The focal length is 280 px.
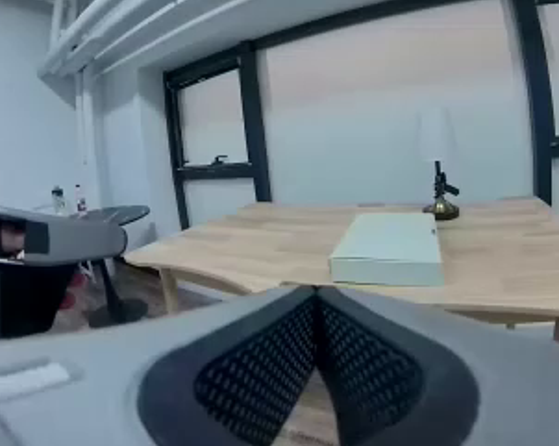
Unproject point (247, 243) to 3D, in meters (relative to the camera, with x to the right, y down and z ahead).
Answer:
(-0.109, 0.069, 0.966)

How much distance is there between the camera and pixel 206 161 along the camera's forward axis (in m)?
2.22

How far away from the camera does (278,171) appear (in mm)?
1842

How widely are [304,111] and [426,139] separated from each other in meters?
0.98

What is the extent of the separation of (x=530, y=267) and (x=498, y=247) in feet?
0.42

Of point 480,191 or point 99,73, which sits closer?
point 480,191

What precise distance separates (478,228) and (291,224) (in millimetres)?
657

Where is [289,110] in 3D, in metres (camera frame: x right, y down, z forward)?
(0.052, -0.704, 1.661)

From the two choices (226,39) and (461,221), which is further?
(226,39)

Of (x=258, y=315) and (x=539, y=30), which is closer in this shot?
(x=258, y=315)

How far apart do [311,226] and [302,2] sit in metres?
1.14

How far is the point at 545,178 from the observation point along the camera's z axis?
3.186 feet

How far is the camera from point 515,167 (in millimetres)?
1078

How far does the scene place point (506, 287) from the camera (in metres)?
0.45

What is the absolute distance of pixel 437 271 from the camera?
50.7 centimetres

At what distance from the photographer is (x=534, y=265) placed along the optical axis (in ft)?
1.55

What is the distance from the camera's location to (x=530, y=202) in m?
0.77

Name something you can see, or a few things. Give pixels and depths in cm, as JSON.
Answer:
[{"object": "folder", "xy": [387, 248], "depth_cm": 60.1}]
